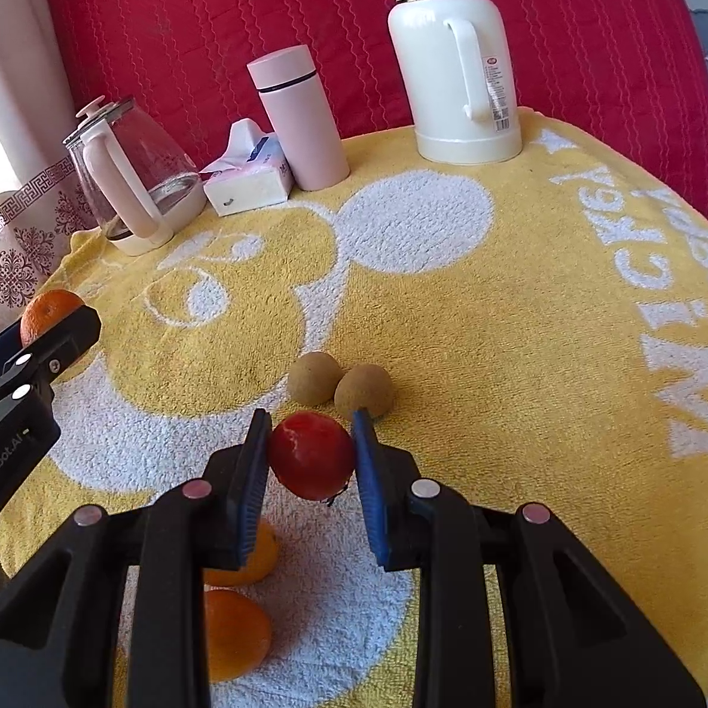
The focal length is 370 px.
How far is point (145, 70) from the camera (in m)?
0.671
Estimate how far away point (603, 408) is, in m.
0.126
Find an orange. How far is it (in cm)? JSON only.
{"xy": [235, 622], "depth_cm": 9.6}
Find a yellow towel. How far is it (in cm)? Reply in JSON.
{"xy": [581, 350], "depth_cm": 15.1}
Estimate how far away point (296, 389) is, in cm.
18.2
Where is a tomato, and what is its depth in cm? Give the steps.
Location: (308, 449)
Opposite edges: (275, 426), (347, 482)
Span in pixels = sqrt((347 - 275)**2 + (482 - 426)**2) = 91 px
Real span ~ 2.8 cm
Depth = focal length * real span / span in pixels = 370 * 2.8 / 91 = 11.4 cm
